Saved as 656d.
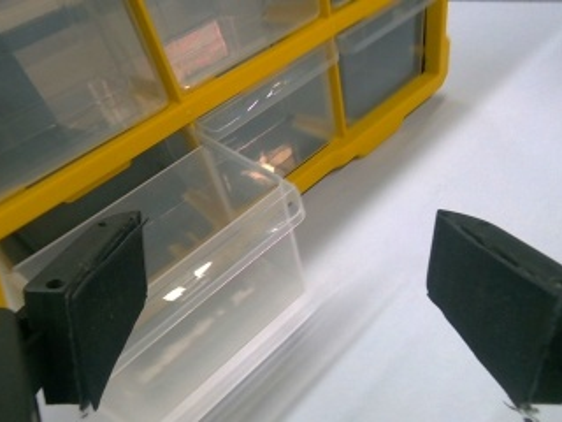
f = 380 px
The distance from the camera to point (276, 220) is 157 millimeters.
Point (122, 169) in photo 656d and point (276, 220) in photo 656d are 100 millimeters apart.
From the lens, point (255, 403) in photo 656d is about 200 millimeters away.
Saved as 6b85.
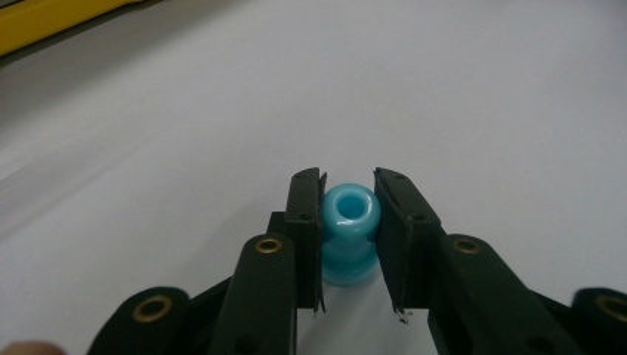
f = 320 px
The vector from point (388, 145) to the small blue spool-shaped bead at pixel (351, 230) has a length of 83 millimeters.
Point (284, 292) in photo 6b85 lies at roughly 56 millimeters from the camera.
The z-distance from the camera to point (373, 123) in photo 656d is 324 millimeters.
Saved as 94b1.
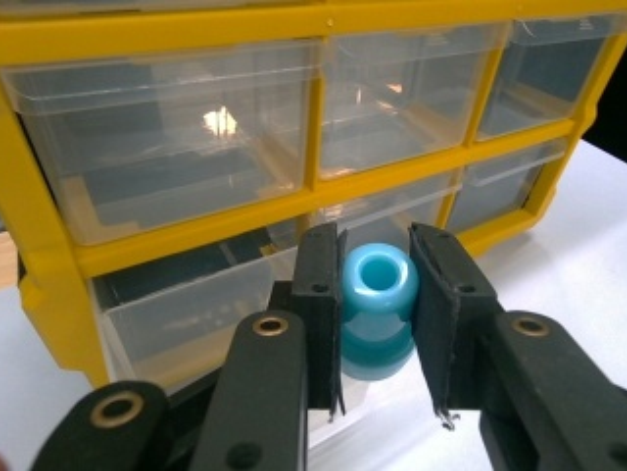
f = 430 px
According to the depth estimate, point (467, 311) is 66 millimeters from the camera.
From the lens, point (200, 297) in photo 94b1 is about 221 millimeters away.
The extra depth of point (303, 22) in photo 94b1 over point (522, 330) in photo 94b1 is 108 millimeters.
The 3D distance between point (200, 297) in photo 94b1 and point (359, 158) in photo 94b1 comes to 117 millimeters.
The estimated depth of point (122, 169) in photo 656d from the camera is 202 millimeters.
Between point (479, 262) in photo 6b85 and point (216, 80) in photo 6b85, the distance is 161 millimeters.
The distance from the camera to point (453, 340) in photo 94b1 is 67 millimeters.
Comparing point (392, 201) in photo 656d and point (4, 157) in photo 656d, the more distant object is point (392, 201) in photo 656d.
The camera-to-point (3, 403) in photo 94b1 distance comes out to 260 millimeters.
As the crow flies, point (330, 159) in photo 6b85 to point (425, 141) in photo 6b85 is 47 millimeters.
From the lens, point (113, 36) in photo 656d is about 176 millimeters away.
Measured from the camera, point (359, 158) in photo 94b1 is 246 millimeters away.
